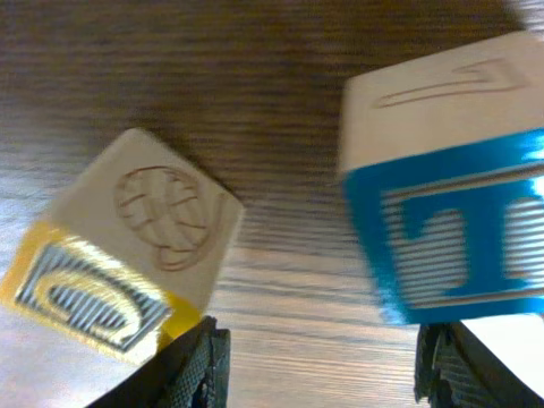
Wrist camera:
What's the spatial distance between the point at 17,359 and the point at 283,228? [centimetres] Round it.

roughly 14 cm

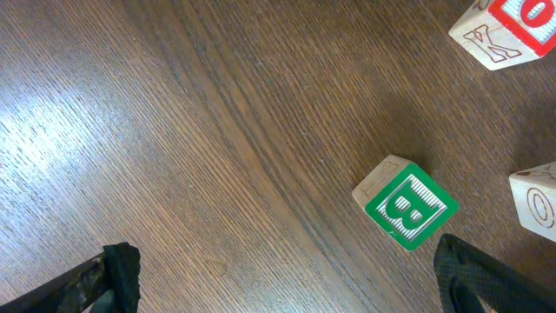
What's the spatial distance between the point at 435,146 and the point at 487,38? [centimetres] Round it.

roughly 6 cm

